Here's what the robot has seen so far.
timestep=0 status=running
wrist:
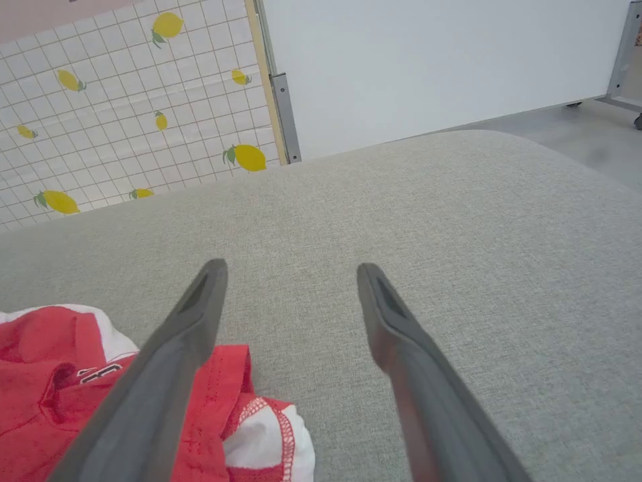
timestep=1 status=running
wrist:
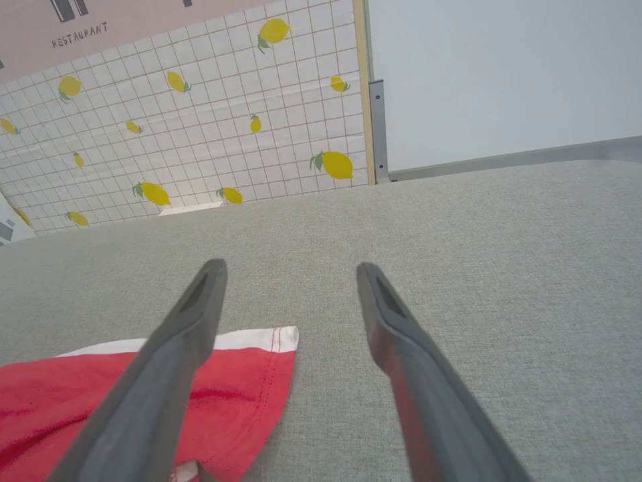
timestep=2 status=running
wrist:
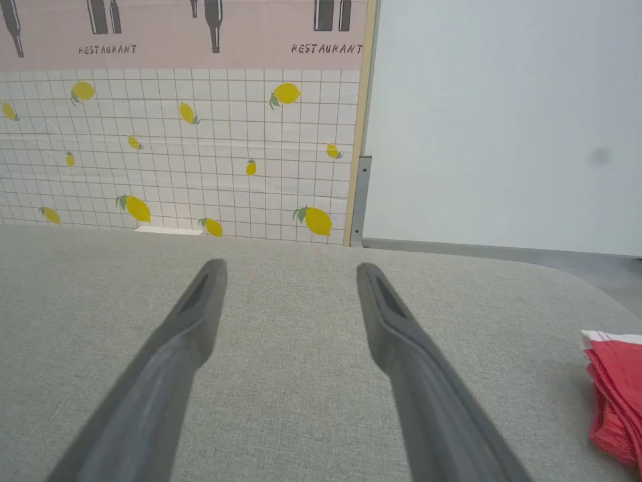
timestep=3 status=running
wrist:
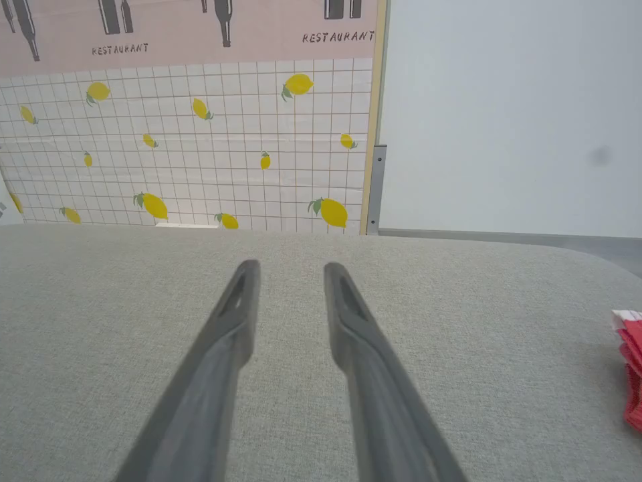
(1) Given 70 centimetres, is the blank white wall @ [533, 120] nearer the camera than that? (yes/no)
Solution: no
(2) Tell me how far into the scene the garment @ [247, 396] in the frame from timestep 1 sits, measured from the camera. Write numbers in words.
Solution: twenty-one centimetres
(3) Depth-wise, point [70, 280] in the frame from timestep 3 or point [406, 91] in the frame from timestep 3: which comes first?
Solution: point [70, 280] in the frame from timestep 3
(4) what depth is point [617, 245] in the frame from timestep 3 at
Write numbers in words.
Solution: one hundred fourteen centimetres
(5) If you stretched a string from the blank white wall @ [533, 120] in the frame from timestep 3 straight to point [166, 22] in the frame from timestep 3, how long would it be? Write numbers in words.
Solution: one hundred three centimetres
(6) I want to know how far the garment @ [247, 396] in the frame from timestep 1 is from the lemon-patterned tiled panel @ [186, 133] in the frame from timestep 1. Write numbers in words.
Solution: eighty-six centimetres
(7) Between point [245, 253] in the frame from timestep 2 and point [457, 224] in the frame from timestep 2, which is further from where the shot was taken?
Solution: point [457, 224] in the frame from timestep 2
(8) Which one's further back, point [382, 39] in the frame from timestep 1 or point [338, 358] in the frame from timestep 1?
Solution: point [382, 39] in the frame from timestep 1
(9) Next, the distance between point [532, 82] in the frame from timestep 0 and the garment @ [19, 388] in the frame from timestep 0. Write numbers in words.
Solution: one hundred thirty-nine centimetres
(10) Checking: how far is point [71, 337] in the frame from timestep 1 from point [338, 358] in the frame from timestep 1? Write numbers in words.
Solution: twenty-five centimetres
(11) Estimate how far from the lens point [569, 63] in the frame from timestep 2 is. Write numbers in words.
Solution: ninety-two centimetres
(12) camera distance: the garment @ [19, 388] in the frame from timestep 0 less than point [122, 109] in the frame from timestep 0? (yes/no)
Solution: yes
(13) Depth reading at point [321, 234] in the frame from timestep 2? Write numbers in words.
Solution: one hundred one centimetres
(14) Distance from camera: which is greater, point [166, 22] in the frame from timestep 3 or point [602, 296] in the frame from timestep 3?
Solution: point [166, 22] in the frame from timestep 3
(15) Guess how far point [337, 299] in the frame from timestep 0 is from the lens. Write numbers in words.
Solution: twenty-three centimetres
